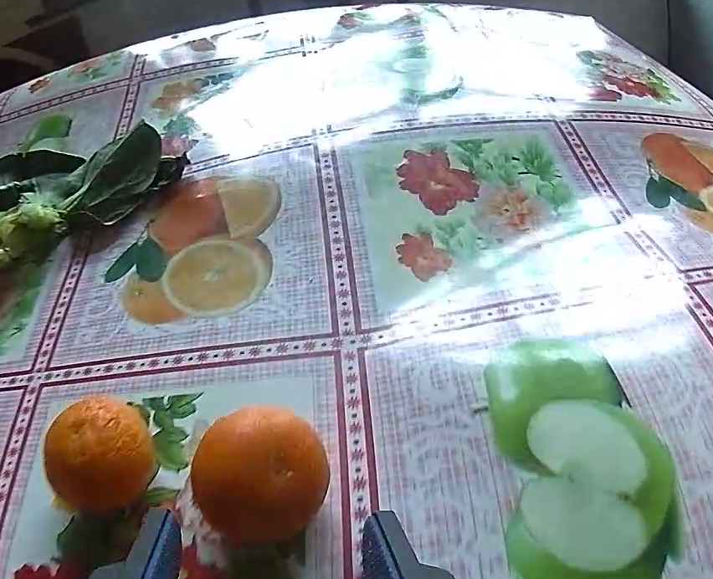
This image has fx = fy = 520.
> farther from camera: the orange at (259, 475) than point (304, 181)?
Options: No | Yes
No
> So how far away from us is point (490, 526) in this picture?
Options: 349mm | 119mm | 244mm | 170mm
119mm
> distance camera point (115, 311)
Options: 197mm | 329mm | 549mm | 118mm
197mm
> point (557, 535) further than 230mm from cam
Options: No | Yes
No
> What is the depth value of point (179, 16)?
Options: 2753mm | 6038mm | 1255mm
1255mm
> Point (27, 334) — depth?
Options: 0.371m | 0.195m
0.195m
